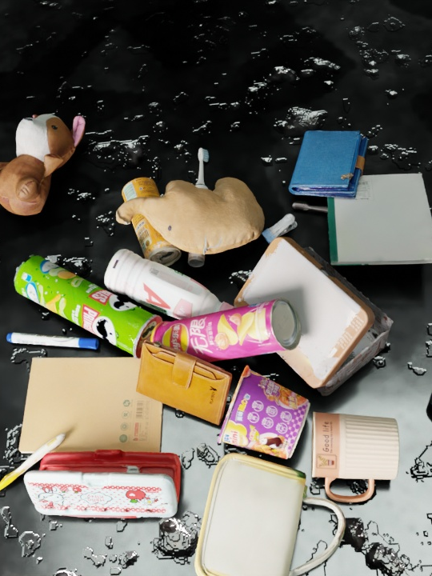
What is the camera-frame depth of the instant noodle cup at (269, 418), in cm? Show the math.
Edges: (248, 366), (220, 443)
True size across the view ≈ 11.0 cm
Size in the image = √((248 - 220)² + (443 - 366)²) = 82 px
Focal length ≈ 730 px
Depth = focal length · true size / size in the image = 730 · 11.0 / 82 = 97.9 cm
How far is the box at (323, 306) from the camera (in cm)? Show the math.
Edges: (255, 265), (366, 364)
True size across the view ≈ 20.3 cm
Size in the image = √((366 - 255)² + (364 - 265)²) = 149 px
Depth = focal length · true size / size in the image = 730 · 20.3 / 149 = 99.5 cm
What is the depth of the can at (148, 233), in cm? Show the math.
Edges: (135, 178), (167, 266)
True size across the view ≈ 14.9 cm
Size in the image = √((167 - 135)² + (266 - 178)²) = 94 px
Depth = focal length · true size / size in the image = 730 · 14.9 / 94 = 115.7 cm
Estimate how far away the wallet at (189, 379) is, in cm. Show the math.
Edges: (139, 363), (227, 398)
True size across the view ≈ 13.1 cm
Size in the image = √((227 - 139)² + (398 - 363)²) = 95 px
Depth = focal length · true size / size in the image = 730 · 13.1 / 95 = 100.7 cm
